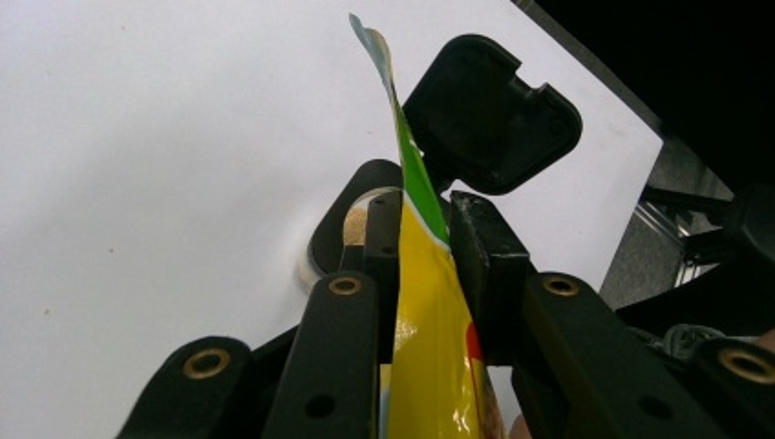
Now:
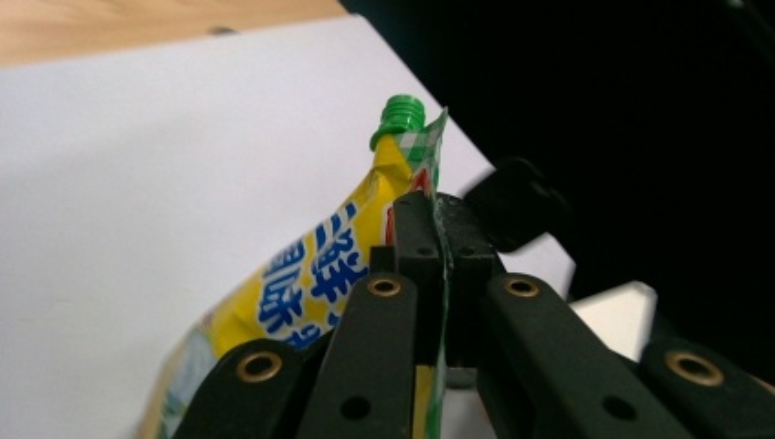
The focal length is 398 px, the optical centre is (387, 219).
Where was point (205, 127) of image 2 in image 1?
[48, 75]
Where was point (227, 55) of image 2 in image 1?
out of view
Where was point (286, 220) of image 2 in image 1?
[182, 184]
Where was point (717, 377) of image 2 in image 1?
on the gripper
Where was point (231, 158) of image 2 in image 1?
[93, 113]
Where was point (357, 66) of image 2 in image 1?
out of view
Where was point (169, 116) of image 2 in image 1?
out of view
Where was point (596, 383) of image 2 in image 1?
on the gripper
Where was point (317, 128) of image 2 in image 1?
[227, 33]
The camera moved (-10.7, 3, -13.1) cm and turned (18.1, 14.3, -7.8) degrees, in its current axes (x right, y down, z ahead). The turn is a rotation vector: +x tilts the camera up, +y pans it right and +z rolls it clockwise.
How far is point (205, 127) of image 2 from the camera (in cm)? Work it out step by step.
In image 1: (48, 75)
Lens distortion: small
With the camera's turn undone = (48, 75) rotated by (-18.1, -14.3, 7.8) degrees = (-104, 127)
Shift in x = -104 - 205 = -309 px
Pixels from centre = -104 - 387 = -491 px
Depth = (focal length * move right - pixels from centre * move ahead) / shift = (398 * (-10.7) - (-491) * (-13.1)) / (-309) = (-4258.6 - 6432.1) / (-309) = -10690.7 / (-309) = 34.6 cm
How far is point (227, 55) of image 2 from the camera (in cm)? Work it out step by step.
In image 1: out of view, so can't triangulate
Depth by eye ~ 40.0 cm
